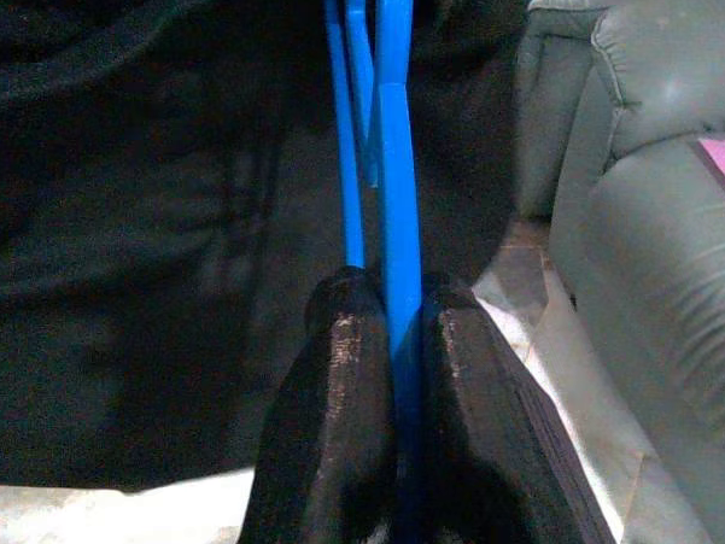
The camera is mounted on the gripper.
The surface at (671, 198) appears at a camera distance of 64.7 cm.
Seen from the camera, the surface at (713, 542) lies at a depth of 73.2 cm.
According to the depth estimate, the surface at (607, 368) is 85.9 cm from the camera.
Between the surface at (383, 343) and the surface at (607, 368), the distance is 91.2 cm.
